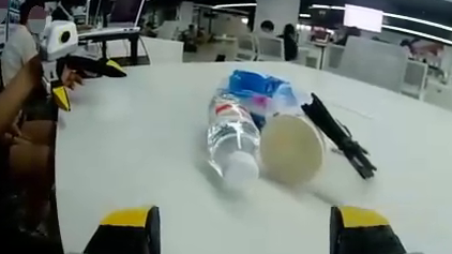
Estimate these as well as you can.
[INFO] line length the white cap at (239,170) to the bottle at (232,131) (centimeters): 4.7
[INFO] farther from camera (the bottle at (232,131) vs the white cap): bottle
[INFO] the white cap width (centimeters): 3.1
